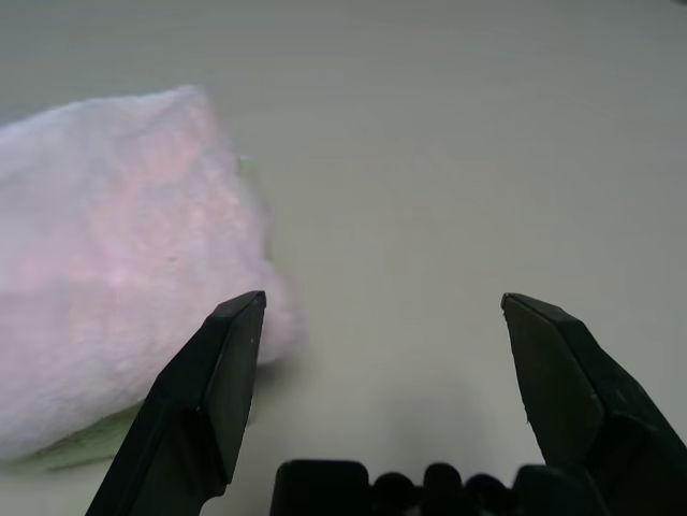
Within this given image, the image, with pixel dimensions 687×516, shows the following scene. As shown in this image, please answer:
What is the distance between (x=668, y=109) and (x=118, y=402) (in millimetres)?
542

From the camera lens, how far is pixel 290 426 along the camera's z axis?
0.185 m

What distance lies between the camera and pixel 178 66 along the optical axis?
489 mm

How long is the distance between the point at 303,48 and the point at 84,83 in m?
0.257

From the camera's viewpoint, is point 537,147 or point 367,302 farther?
point 537,147

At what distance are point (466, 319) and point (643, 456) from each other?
161 mm

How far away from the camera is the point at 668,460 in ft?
0.215

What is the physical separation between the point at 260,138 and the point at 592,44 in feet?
1.652

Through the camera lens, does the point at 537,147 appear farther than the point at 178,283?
Yes

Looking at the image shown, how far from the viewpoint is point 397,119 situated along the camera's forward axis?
1.311 feet

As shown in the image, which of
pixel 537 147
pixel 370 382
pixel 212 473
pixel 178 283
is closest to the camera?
pixel 212 473

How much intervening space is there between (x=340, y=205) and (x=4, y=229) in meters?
0.193

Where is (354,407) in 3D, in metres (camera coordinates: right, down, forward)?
(0.005, 0.065, 0.192)

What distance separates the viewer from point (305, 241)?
272 mm

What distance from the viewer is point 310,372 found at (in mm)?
204

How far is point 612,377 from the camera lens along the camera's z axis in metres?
0.080

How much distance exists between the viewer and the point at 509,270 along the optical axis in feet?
0.843

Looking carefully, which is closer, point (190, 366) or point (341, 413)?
point (190, 366)

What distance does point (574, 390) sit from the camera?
83 millimetres

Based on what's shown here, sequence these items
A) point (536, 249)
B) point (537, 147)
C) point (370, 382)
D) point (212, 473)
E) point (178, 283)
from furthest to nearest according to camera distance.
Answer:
point (537, 147) > point (536, 249) > point (370, 382) > point (178, 283) > point (212, 473)

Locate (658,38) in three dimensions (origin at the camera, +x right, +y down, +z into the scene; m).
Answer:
(0.452, -0.325, 0.604)

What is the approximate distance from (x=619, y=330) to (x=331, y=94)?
34.2 cm

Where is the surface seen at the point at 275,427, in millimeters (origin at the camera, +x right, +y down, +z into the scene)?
(-30, 71, 184)
